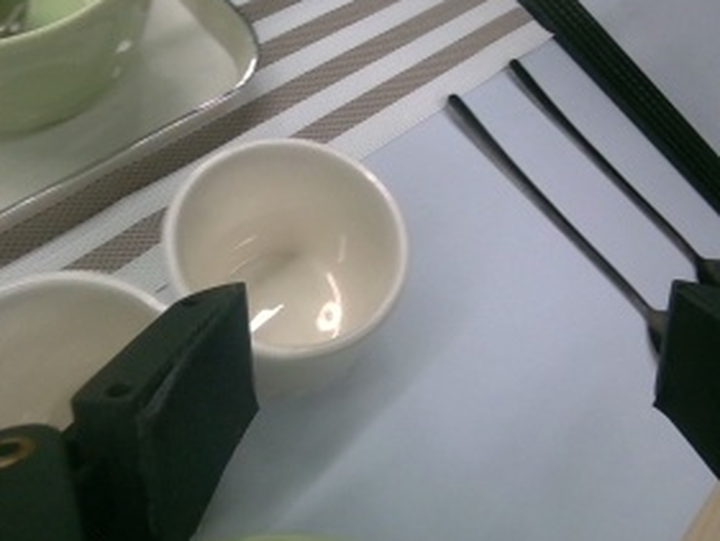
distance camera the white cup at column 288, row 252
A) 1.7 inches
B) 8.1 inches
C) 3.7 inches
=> B
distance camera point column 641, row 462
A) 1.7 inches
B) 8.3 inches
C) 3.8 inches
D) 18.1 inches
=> B
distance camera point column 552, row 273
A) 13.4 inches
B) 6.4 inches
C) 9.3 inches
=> C
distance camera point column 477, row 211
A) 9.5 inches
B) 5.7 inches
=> A
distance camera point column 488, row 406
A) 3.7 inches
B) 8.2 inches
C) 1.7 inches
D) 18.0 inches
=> B
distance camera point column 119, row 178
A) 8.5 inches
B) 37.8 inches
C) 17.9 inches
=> A
